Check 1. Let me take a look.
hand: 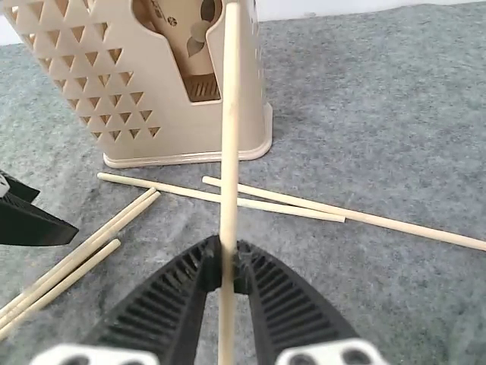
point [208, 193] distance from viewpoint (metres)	0.245
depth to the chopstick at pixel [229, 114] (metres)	0.128
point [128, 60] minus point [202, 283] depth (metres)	0.105
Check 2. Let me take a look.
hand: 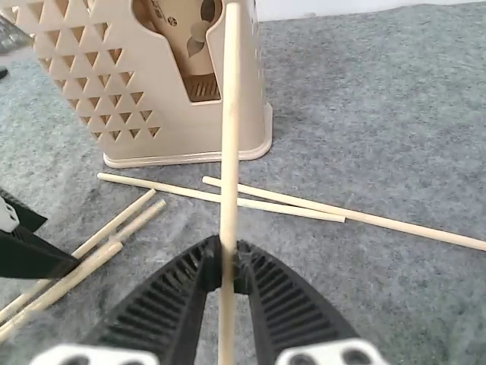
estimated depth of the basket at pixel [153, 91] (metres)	0.233
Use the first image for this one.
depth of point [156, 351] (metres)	0.079
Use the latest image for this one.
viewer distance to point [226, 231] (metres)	0.127
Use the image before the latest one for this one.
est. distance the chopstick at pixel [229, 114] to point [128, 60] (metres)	0.122
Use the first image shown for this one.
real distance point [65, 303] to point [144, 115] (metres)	0.134
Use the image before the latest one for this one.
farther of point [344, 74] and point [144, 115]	point [344, 74]
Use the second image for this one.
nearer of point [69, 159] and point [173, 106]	point [173, 106]
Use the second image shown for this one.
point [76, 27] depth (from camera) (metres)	0.199
